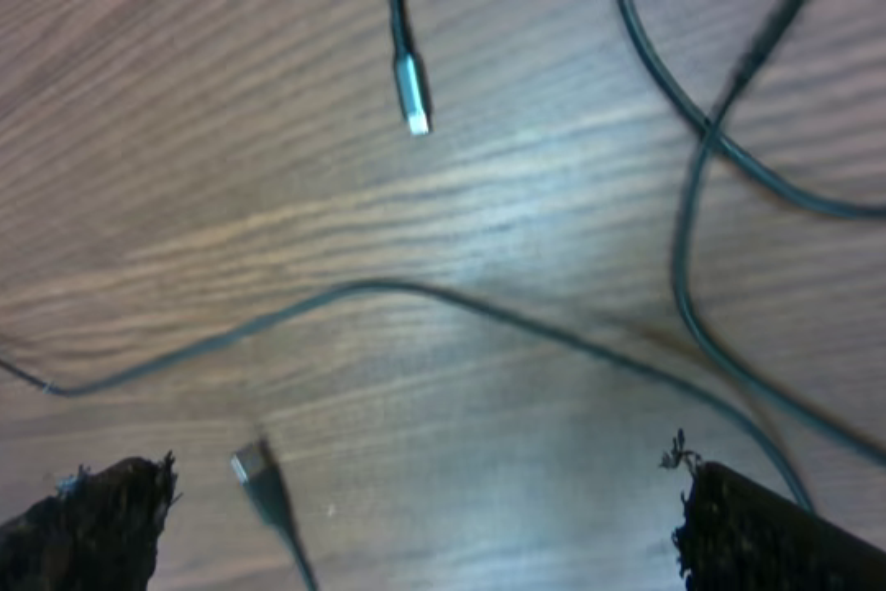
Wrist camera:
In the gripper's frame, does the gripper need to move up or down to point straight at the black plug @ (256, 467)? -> down
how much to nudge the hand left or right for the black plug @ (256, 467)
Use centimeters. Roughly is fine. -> 9 left
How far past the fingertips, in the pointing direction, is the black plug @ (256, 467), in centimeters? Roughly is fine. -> 13
